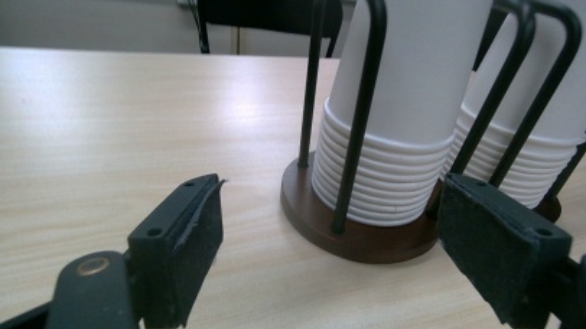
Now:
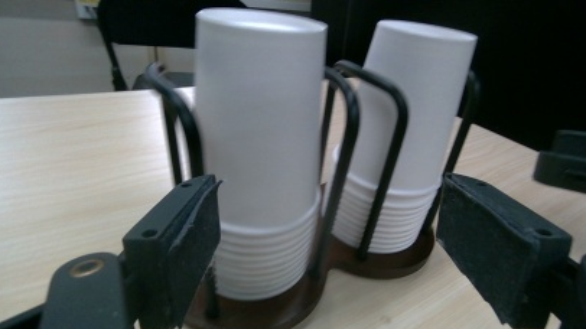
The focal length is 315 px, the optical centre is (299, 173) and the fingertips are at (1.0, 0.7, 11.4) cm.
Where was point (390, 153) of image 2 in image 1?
[542, 90]
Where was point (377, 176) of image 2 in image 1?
[518, 119]
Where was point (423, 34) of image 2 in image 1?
out of view
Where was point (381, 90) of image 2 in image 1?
[551, 16]
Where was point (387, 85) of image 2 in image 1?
[560, 8]
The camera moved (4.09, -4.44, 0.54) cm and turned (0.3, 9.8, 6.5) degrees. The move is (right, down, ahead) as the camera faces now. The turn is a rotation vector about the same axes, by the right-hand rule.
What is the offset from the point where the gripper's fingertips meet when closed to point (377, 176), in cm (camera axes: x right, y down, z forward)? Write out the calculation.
Same point in image 1: (518, 119)
Lens distortion: small
With the camera's turn undone = (518, 119) rotated by (-0.3, -9.8, -6.5) degrees = (439, 106)
Shift in y = 106 - 176 = -70 px
Pixels from centre = 106 - 173 = -67 px
Depth = (focal length * move down - pixels from centre * move ahead) / shift = (315 * (-4.44) - (-67) * 0.54) / (-70) = (-1398.6 - (-36.18)) / (-70) = -1362.42 / (-70) = 19.5 cm
Right of the camera = (x - centre x) * depth / focal length = (377 - 299) * 19.5 / 315 = 4.8 cm
Down from the camera = (y - centre y) * depth / focal length = (176 - 173) * 19.5 / 315 = 0.2 cm
From the fingertips = (right, down, depth) - fingertips = (4.8, 0.2, 19.5) - (1.0, 0.7, 11.4) = (3.8, -0.5, 8.1) cm
Between the fingers? no
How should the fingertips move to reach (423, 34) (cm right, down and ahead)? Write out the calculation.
Same point in image 1: out of view, so can't triangulate
Depth by eye ~ 15.4 cm
Right of the camera = (x - centre x) * depth / focal length = (423 - 299) * 15.4 / 315 = 6.1 cm
Down from the camera = (y - centre y) * depth / focal length = (34 - 173) * 15.4 / 315 = -6.8 cm
From the fingertips = (right, down, depth) - fingertips = (6.1, -6.8, 15.4) - (1.0, 0.7, 11.4) = (5.1, -7.5, 4.0) cm
Between the fingers? no
